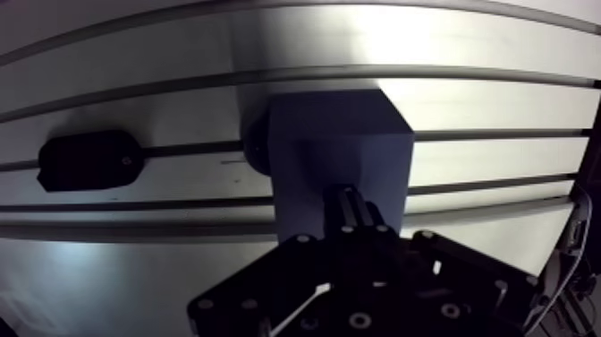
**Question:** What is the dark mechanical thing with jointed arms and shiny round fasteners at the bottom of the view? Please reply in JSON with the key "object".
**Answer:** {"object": "robotic gripper"}

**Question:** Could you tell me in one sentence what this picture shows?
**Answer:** A black robotic gripper is positioned at a dark blue block on a silvery metal surface with long parallel grooves, with a small black rounded object lying off to the left.

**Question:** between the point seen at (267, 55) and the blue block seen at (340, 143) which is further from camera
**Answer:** I think the point seen at (267, 55).

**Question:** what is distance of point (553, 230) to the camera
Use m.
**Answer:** Estimated at 0.282m.

